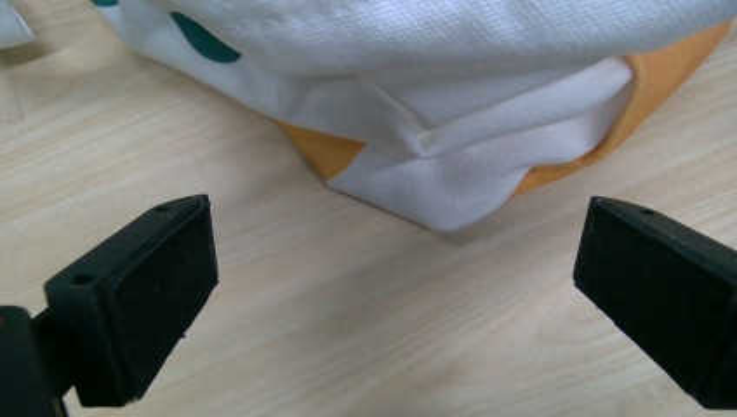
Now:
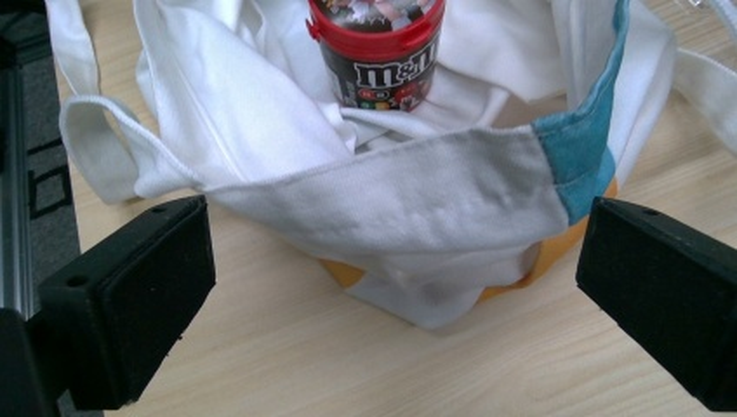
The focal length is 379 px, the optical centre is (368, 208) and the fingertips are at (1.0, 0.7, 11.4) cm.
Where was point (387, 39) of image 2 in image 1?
out of view
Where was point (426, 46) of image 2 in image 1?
out of view
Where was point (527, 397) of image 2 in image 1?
[571, 318]
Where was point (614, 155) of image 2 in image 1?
out of view
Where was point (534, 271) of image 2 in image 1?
[612, 137]
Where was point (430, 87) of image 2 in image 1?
out of view
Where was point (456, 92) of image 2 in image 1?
out of view
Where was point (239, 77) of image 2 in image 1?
out of view
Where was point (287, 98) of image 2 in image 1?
out of view
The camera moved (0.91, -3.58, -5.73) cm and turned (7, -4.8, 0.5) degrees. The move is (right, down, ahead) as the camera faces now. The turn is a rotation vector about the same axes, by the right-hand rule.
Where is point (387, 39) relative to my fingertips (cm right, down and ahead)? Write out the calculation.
Same point in image 1: out of view, so can't triangulate
Depth ≈ 16.2 cm
Right of the camera = (x - centre x) · depth / focal length = (387 - 368) · 16.2 / 379 = 0.8 cm
Down from the camera = (y - centre y) · depth / focal length = (39 - 208) · 16.2 / 379 = -7.2 cm
From the fingertips = (right, down, depth) - fingertips = (0.8, -7.2, 16.2) - (1.0, 0.7, 11.4) = (-0.2, -7.9, 4.8) cm
Would the fingertips close on that exact spot? no
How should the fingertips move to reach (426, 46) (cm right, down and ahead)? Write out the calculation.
Same point in image 1: out of view, so can't triangulate
Depth ≈ 17.3 cm
Right of the camera = (x - centre x) · depth / focal length = (426 - 368) · 17.3 / 379 = 2.6 cm
Down from the camera = (y - centre y) · depth / focal length = (46 - 208) · 17.3 / 379 = -7.4 cm
From the fingertips = (right, down, depth) - fingertips = (2.6, -7.4, 17.3) - (1.0, 0.7, 11.4) = (1.6, -8.1, 5.9) cm
Would the fingertips close on that exact spot? no
